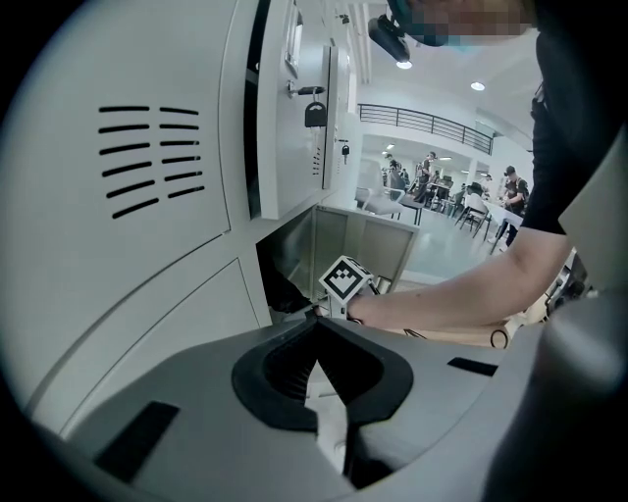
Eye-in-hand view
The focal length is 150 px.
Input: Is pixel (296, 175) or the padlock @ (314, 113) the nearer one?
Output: It looks like the padlock @ (314, 113) is nearer.
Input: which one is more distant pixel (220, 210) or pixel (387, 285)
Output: Farther: pixel (387, 285)
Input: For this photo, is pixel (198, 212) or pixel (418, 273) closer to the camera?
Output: Pixel (198, 212) is closer.
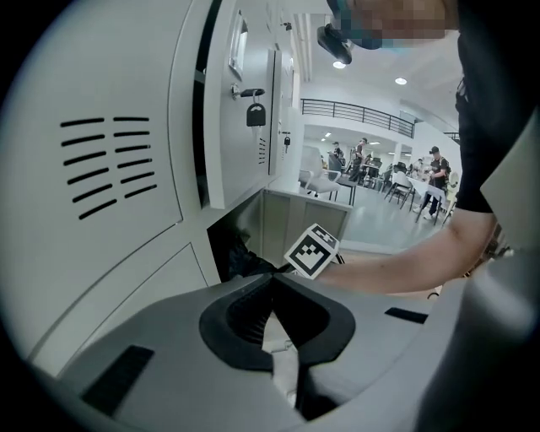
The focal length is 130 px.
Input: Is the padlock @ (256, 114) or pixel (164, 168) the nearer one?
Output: It looks like pixel (164, 168) is nearer.
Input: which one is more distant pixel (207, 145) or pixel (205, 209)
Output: Farther: pixel (205, 209)
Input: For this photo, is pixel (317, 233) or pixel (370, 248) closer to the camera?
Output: Pixel (317, 233) is closer.
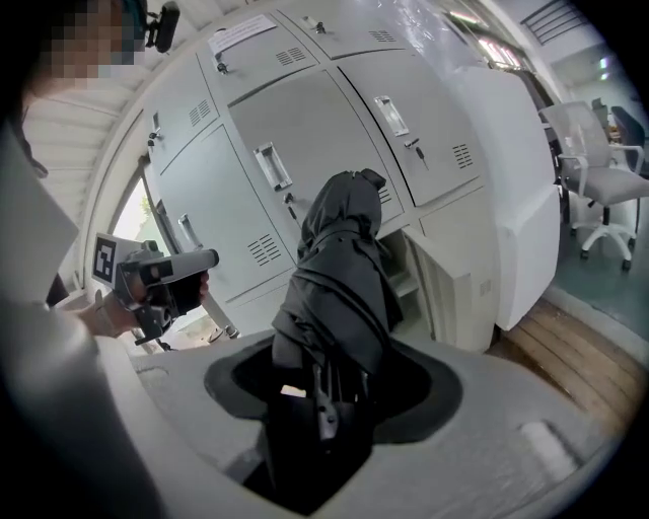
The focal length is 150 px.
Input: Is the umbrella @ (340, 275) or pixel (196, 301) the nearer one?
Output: It looks like the umbrella @ (340, 275) is nearer.
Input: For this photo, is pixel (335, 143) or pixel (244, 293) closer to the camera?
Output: Pixel (335, 143) is closer.
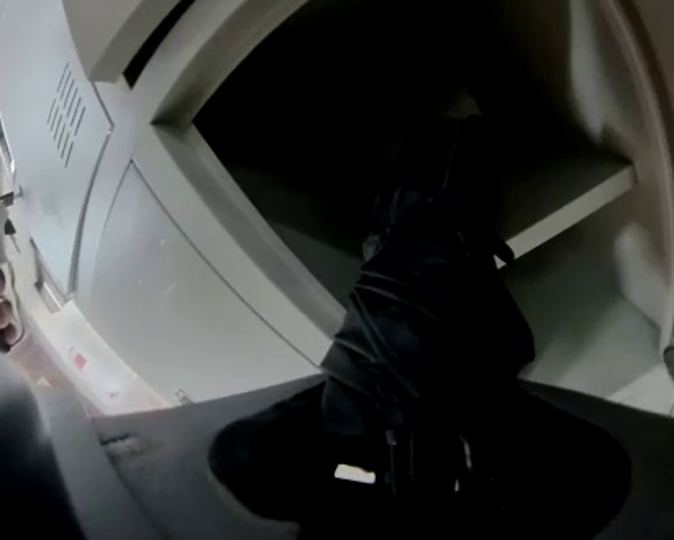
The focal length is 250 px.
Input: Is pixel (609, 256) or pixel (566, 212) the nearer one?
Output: It looks like pixel (566, 212) is nearer.
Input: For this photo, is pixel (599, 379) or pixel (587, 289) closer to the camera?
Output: Pixel (599, 379) is closer.
